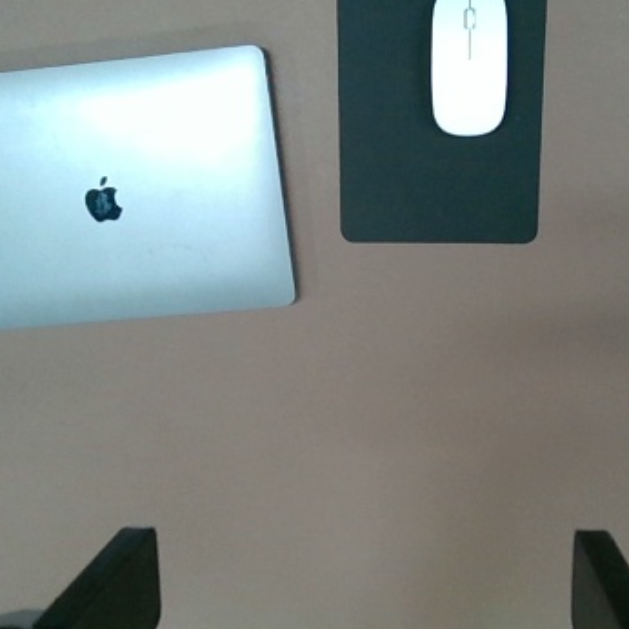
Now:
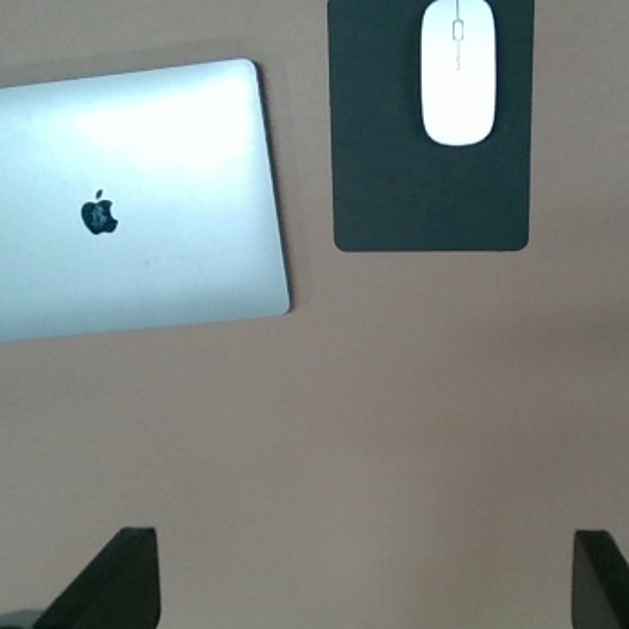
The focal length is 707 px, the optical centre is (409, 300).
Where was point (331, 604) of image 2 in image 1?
[333, 596]
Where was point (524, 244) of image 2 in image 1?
[533, 236]
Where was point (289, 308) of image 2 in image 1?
[295, 298]
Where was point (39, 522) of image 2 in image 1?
[39, 511]
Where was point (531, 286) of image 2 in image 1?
[539, 279]
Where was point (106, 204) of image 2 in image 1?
[110, 191]
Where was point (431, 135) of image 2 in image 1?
[441, 125]
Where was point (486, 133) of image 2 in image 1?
[496, 123]
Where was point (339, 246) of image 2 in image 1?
[345, 236]
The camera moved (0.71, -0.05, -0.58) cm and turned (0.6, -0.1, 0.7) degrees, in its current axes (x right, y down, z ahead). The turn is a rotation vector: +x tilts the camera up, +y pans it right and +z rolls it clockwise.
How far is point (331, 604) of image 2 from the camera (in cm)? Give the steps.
Same point in image 1: (333, 596)
Lens distortion: small
With the camera's turn undone = (333, 596) rotated by (-0.6, 0.1, -0.7) degrees = (338, 606)
Disparity in x = 338 - 331 = 7 px, too small to triangulate
Estimated depth ~ 68.1 cm
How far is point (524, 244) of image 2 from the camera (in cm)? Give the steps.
Same point in image 1: (533, 236)
Lens distortion: small
With the camera's turn undone = (533, 236) rotated by (-0.6, 0.1, -0.7) degrees = (533, 242)
Disparity in x = 533 - 524 = 9 px, too small to triangulate
Estimated depth ~ 59.9 cm
